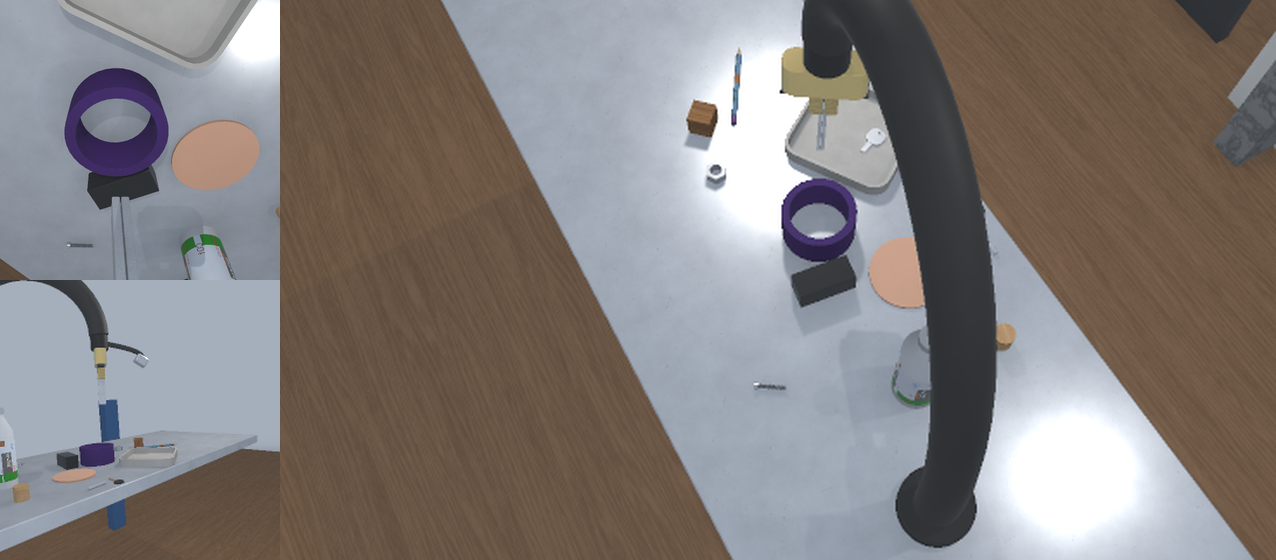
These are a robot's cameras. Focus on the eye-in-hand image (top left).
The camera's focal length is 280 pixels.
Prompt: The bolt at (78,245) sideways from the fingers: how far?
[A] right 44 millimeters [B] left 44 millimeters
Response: [B]

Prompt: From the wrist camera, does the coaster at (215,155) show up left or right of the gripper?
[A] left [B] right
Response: [B]

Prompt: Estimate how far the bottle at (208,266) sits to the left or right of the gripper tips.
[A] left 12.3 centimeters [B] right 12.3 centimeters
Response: [B]

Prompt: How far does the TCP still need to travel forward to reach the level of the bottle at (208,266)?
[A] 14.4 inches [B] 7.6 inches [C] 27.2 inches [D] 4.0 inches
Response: [D]

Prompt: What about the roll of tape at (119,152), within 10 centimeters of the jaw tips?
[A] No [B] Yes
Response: [A]

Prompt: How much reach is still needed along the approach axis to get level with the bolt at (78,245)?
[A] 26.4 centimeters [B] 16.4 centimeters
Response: [B]

